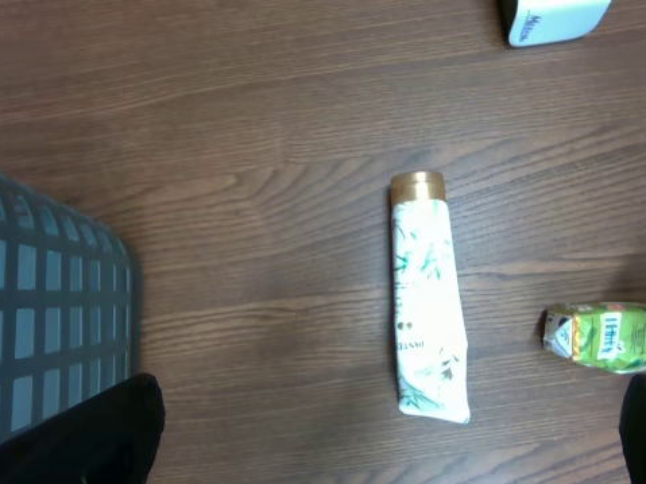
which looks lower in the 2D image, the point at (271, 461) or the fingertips The point at (271, 461)
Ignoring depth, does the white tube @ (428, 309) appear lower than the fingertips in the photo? No
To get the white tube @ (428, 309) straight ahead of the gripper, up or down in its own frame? Down
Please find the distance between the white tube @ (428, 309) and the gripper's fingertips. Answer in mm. 264 millimeters
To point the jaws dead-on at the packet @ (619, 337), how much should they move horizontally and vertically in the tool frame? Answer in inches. Right 7.4 inches / down 5.8 inches
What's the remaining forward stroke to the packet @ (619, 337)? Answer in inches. 8.2 inches
